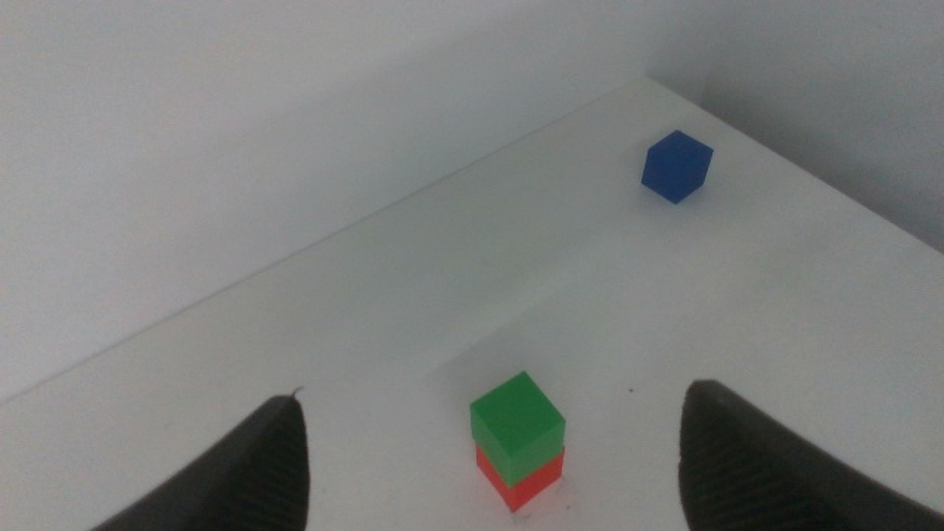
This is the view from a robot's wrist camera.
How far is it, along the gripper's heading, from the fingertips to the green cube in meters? 0.306 m
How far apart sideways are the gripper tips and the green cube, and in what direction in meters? right by 0.029 m
